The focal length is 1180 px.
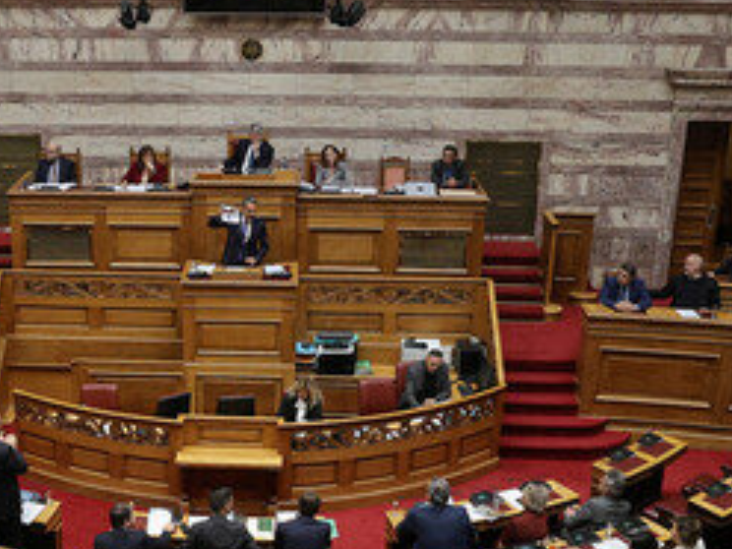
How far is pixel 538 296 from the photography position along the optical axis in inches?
574

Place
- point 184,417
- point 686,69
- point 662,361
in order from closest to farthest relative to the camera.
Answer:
point 184,417 < point 662,361 < point 686,69

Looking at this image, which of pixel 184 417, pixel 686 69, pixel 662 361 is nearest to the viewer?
pixel 184 417

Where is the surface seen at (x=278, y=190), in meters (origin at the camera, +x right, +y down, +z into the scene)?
(-0.96, -0.91, 12.89)

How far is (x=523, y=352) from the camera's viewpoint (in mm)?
13123

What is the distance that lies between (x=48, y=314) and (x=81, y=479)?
2475 millimetres

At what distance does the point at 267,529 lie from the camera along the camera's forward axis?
30.2 ft

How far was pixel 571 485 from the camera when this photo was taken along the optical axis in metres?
11.6

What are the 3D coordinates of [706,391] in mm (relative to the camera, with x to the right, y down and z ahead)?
(3486, 1222, 12617)

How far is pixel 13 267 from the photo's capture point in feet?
42.6

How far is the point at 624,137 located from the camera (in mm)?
16376

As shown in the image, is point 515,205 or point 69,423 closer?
point 69,423

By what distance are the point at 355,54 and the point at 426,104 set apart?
45.7 inches

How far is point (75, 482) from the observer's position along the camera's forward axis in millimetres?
10953

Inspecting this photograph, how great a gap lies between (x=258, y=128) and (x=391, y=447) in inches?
249

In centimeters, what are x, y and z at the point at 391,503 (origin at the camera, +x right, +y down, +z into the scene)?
(23, 215, 1108)

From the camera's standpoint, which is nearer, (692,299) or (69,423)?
(69,423)

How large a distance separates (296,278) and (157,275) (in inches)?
64.3

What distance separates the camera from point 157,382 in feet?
41.1

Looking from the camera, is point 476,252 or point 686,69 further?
point 686,69

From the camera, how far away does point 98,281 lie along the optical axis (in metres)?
12.7

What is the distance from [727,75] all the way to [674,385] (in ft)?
17.4

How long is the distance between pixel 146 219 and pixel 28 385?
2.24 meters
